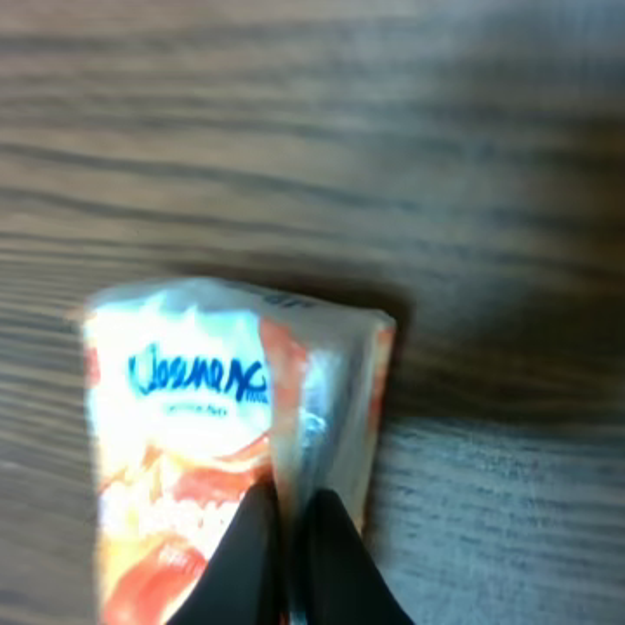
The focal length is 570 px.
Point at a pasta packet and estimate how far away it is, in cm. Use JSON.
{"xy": [238, 367], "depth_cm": 9.5}
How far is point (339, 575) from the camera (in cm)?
6.4
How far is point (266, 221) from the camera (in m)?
0.10
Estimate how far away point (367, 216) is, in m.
0.10
